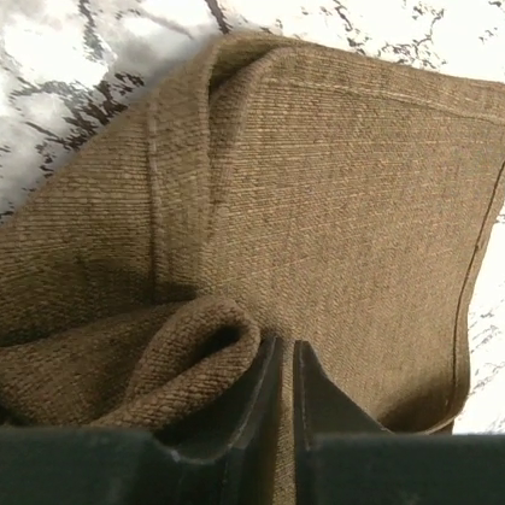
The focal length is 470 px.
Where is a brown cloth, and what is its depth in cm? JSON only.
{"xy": [316, 186], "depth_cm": 13.3}
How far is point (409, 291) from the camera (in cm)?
19.8
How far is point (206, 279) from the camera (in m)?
0.115
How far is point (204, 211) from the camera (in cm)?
10.4
